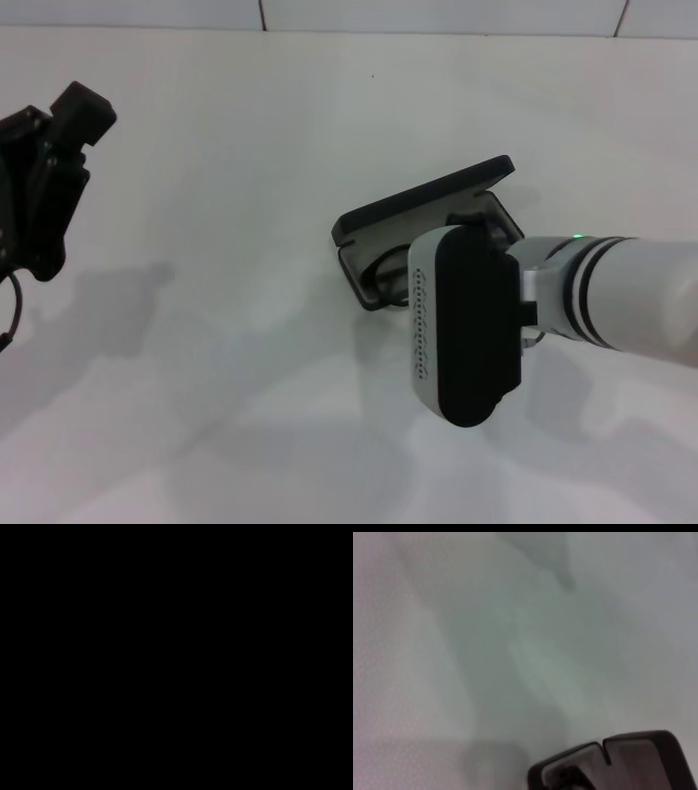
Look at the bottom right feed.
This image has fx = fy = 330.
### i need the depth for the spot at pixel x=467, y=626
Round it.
Around 22 cm.

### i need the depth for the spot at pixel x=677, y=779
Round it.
Around 18 cm.

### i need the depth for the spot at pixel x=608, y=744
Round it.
Around 23 cm.

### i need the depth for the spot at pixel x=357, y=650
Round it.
Around 17 cm.

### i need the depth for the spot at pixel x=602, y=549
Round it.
Around 36 cm.

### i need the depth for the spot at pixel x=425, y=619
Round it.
Around 21 cm.

